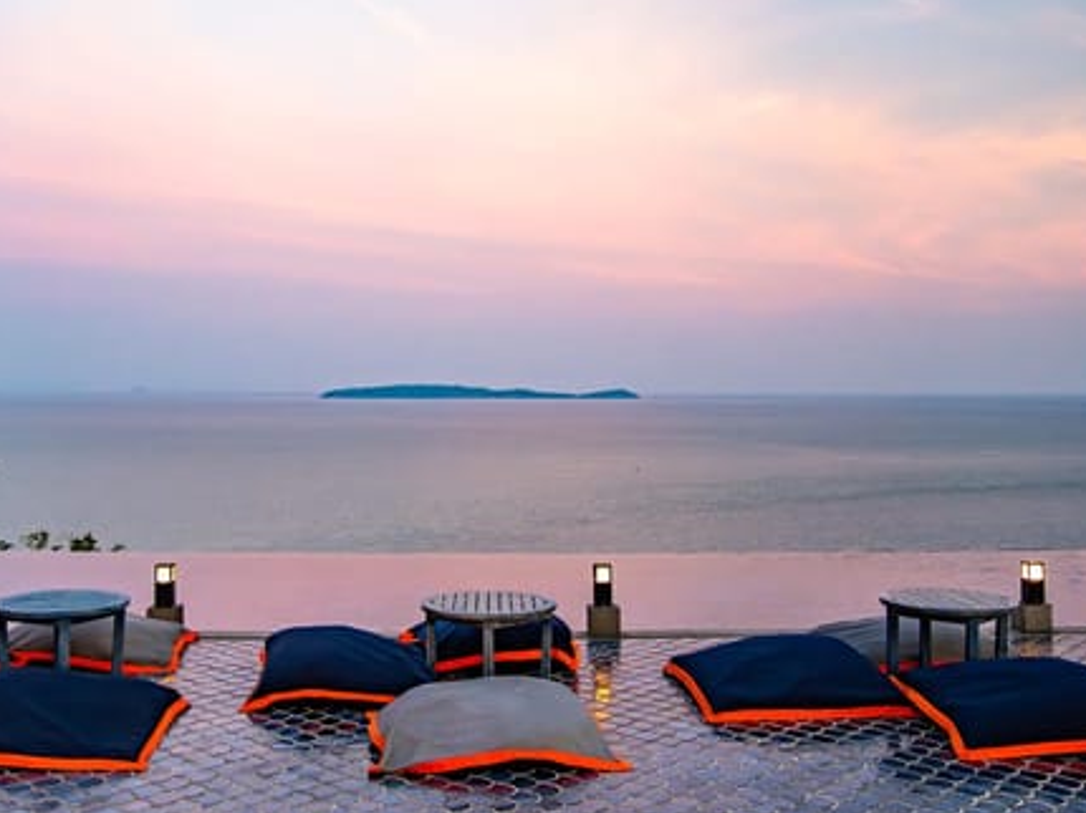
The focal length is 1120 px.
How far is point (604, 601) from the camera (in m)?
4.785
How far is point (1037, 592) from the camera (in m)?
4.918
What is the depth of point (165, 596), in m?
4.887
